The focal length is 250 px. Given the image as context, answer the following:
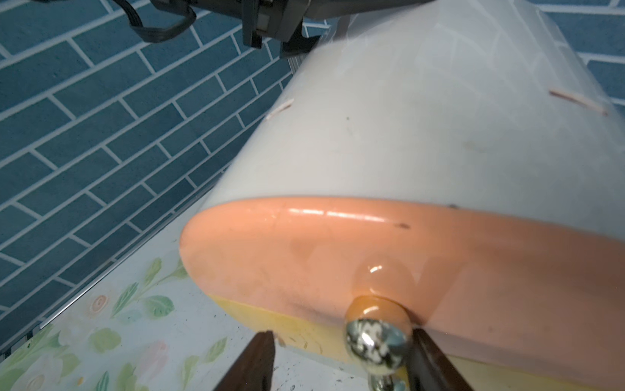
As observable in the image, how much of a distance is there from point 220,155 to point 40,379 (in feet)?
1.317

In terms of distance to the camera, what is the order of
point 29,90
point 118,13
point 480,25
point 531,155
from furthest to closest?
point 118,13
point 29,90
point 480,25
point 531,155

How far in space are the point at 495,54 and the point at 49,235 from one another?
593 mm

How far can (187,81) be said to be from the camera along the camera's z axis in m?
0.473

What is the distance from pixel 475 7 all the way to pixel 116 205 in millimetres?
563

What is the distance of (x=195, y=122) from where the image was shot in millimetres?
513

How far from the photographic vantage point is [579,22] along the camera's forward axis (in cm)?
26.5

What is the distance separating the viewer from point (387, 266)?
0.230 feet

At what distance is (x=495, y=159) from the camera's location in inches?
2.69

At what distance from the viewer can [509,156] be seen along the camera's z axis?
0.226ft

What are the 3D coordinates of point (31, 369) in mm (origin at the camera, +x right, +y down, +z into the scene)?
(-371, 215, 370)

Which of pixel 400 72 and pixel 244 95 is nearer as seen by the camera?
pixel 400 72

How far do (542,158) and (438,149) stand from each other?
1.18 inches

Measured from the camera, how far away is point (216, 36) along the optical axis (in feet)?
1.567

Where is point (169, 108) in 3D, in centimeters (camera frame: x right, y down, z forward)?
(-24.9, -14.3, 47.1)

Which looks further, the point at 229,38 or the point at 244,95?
the point at 244,95

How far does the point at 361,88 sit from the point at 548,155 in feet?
0.214

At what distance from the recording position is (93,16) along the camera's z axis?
36.1 cm

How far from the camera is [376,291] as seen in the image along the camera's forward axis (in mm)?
79

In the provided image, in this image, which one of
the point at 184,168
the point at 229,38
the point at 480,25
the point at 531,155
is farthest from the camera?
the point at 184,168

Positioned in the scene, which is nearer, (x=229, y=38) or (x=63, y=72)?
(x=63, y=72)

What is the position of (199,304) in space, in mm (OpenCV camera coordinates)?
(-150, 137, 359)
